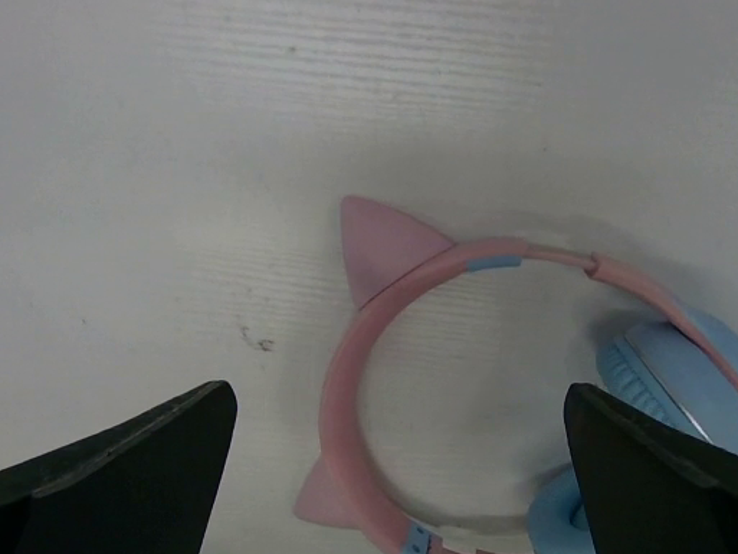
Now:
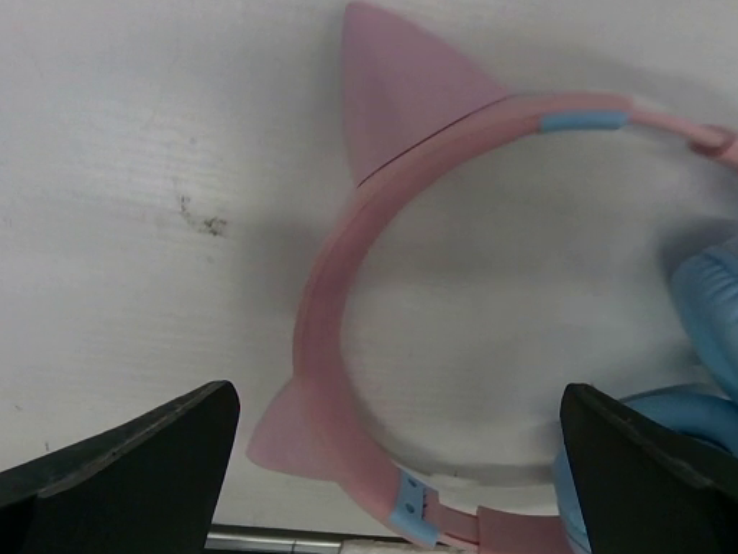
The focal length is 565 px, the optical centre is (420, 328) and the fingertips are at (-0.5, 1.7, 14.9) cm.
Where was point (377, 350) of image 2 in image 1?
[386, 427]
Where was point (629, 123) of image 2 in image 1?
[528, 259]
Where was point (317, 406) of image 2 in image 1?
[339, 470]
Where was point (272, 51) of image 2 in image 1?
[297, 231]
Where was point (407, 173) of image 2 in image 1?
[388, 304]
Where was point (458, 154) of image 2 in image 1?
[420, 289]
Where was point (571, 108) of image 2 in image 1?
[490, 252]
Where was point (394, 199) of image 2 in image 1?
[381, 320]
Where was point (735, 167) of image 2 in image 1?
[607, 282]
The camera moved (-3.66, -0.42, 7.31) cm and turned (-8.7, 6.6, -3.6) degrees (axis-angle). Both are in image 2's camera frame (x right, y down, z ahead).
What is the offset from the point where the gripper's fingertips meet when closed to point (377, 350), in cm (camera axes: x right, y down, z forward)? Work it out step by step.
Same point in image 1: (386, 427)
Lens distortion: small
Without the rotation = (386, 427) rotated by (8.7, -6.6, 3.6) degrees = (317, 337)
Disparity in x = 317 - 377 = -60 px
Pixels from centre = 317 - 420 = -103 px
Depth = (focal length * move right - pixels from centre * move ahead) / disparity = (565 * (-3.66) - (-103) * 7.31) / (-60) = (-2067.9 - (-752.93)) / (-60) = -1314.97 / (-60) = 21.9 cm
Right of the camera = (x - centre x) * depth / focal length = (377 - 420) * 21.9 / 565 = -1.7 cm
Down from the camera = (y - centre y) * depth / focal length = (350 - 328) * 21.9 / 565 = 0.9 cm
From the fingertips = (right, down, depth) - fingertips = (-1.7, 0.9, 21.9) - (-0.5, 1.7, 14.9) = (-1.2, -0.8, 7.0) cm
If I closed now, would that point be between the fingertips? no
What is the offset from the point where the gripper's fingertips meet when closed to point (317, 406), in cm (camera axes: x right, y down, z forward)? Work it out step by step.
Same point in image 1: (339, 470)
Lens distortion: small
Without the rotation = (339, 470) rotated by (8.7, -6.6, 3.6) degrees = (268, 376)
Disparity in x = 268 - 317 = -49 px
Pixels from centre = 268 - 420 = -152 px
Depth = (focal length * move right - pixels from centre * move ahead) / disparity = (565 * (-3.66) - (-152) * 7.31) / (-49) = (-2067.9 - (-1111.12)) / (-49) = -956.78 / (-49) = 19.5 cm
Right of the camera = (x - centre x) * depth / focal length = (317 - 420) * 19.5 / 565 = -3.6 cm
Down from the camera = (y - centre y) * depth / focal length = (406 - 328) * 19.5 / 565 = 2.7 cm
From the fingertips = (right, down, depth) - fingertips = (-3.6, 2.7, 19.5) - (-0.5, 1.7, 14.9) = (-3.1, 1.0, 4.6) cm
If I closed now, would that point be between the fingertips? no
